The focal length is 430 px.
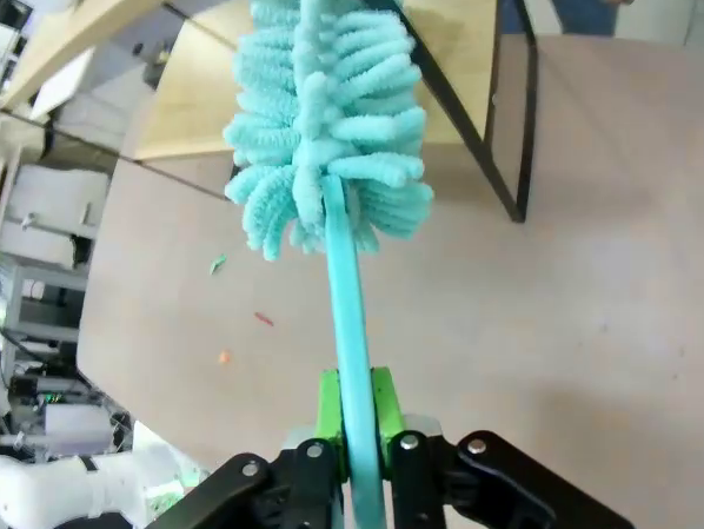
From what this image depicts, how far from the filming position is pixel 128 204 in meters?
0.734

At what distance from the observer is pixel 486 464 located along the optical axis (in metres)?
0.094

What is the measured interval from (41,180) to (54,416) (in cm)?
273.3

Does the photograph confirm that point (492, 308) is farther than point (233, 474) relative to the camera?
Yes

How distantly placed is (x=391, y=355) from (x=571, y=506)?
0.338m

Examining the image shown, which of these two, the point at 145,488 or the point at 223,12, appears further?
the point at 145,488

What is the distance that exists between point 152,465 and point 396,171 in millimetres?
807

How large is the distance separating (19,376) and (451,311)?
7.169ft

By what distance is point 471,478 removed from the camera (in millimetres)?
97

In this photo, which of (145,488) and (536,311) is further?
(145,488)

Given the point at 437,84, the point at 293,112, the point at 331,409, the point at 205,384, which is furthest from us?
the point at 205,384

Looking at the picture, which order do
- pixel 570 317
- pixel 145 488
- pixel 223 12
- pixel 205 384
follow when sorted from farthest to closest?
1. pixel 145 488
2. pixel 205 384
3. pixel 223 12
4. pixel 570 317

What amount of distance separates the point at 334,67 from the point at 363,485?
0.143 metres

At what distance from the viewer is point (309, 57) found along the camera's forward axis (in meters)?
0.140

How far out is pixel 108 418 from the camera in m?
2.009

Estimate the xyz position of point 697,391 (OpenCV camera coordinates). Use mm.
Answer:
(288, 105, 257)

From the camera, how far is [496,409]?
13.72 inches

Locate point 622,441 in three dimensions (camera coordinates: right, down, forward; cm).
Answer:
(22.7, 14.8, 28.4)

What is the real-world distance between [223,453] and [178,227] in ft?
1.139

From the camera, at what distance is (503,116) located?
39.6cm

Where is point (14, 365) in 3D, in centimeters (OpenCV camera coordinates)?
(-164.1, 48.9, 155.8)

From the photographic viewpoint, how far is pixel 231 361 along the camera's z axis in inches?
20.50

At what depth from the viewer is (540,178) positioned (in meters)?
0.367
